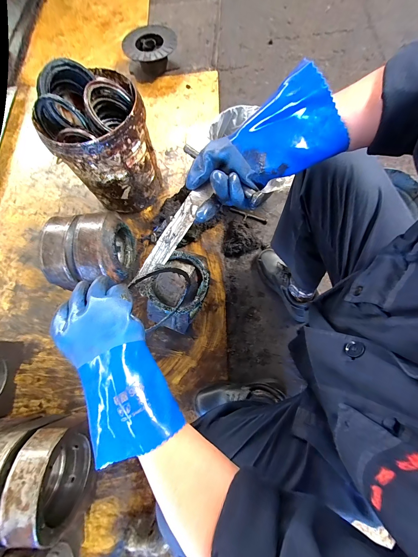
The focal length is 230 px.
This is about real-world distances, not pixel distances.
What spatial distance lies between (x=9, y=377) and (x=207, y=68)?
1.499 m

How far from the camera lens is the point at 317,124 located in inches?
10.45

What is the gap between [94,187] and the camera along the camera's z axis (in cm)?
76.3

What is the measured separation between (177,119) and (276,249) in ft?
2.477

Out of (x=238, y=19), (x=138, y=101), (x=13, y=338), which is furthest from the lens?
(x=238, y=19)

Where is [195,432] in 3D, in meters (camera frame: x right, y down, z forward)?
(-0.017, 0.185, 0.282)

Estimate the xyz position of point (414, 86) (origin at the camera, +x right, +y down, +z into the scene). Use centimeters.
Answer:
(20.5, -19.2, 23.4)

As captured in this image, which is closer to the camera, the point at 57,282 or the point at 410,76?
the point at 410,76

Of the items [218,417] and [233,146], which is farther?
[218,417]

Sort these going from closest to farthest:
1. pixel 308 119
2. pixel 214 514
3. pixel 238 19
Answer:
pixel 214 514
pixel 308 119
pixel 238 19

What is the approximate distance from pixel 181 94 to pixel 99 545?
1.593m

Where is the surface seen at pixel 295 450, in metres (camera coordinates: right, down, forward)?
(0.120, 0.238, 0.325)

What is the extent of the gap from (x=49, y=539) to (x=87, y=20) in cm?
210.2

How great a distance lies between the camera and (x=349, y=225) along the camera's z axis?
419mm

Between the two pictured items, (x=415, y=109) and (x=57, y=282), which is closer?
(x=415, y=109)

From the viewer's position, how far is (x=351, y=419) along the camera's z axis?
24.2 cm

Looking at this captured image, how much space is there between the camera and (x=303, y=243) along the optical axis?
53.5 cm

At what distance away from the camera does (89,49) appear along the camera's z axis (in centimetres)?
120.2

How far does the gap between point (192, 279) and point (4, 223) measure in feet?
2.769

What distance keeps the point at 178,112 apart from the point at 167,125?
83 millimetres

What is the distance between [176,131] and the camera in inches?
39.14

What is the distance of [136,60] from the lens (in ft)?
3.393

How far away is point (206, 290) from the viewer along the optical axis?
574mm
